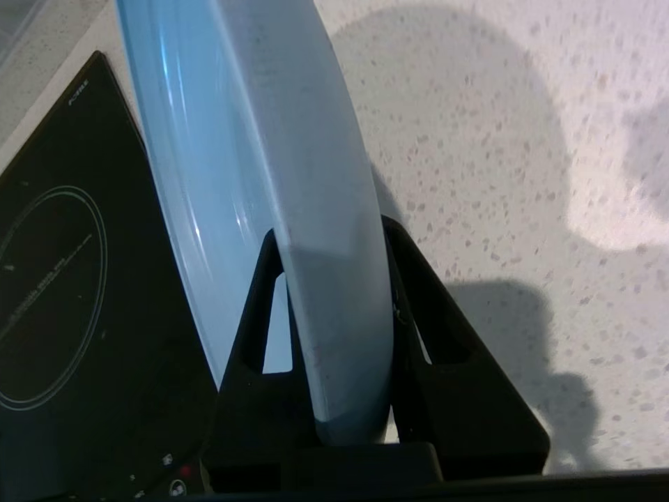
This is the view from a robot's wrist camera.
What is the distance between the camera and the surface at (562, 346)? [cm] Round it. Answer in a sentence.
From the viewpoint of this photo, the surface at (562, 346) is 19 centimeters away.

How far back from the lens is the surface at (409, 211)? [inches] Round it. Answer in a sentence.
The camera is separated from the surface at (409, 211) by 9 inches.

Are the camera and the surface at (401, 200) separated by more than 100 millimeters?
yes

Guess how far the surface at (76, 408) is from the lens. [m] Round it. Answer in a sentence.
Along the camera's viewing axis, the surface at (76, 408) is 0.32 meters out.

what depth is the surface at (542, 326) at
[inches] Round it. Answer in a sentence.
The surface at (542, 326) sits 8 inches from the camera.

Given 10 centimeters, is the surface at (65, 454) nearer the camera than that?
no

